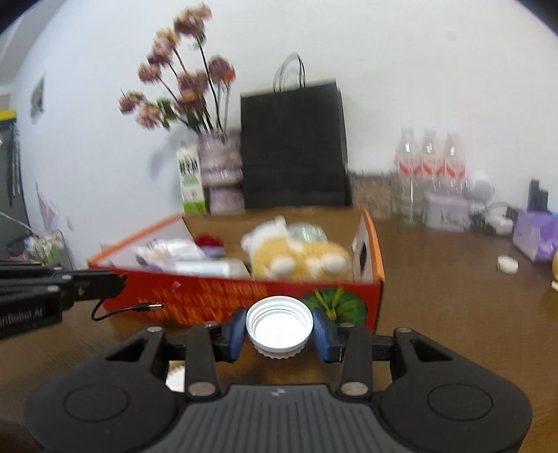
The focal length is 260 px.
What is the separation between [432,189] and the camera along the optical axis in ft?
1.706

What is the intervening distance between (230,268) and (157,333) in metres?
0.153

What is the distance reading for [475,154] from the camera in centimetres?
50.5

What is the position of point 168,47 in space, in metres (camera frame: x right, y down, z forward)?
(-0.266, -0.493, 0.436)

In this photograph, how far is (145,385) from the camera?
5.2 centimetres

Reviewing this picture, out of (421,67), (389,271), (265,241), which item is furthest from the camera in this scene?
(421,67)

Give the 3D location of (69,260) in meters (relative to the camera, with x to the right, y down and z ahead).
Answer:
(-1.513, 0.060, 1.414)

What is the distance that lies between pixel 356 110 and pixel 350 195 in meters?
0.241

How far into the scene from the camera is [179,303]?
23.3 cm

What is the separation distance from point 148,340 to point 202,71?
633 mm

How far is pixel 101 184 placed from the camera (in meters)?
1.020

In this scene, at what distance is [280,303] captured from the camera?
5.69 inches

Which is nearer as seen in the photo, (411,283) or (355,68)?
(411,283)

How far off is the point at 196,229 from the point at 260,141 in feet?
0.932

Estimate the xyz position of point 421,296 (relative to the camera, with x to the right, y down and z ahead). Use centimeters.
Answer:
(16.8, 5.3, 27.2)

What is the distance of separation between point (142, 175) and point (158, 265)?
77.7 cm

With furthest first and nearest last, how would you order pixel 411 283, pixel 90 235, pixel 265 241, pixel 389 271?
pixel 90 235
pixel 389 271
pixel 411 283
pixel 265 241

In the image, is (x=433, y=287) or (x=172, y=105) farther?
(x=172, y=105)

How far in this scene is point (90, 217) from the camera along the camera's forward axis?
114.5 centimetres

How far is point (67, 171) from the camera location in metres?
1.106

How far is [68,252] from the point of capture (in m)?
1.389

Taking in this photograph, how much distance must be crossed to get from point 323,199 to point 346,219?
0.211 metres
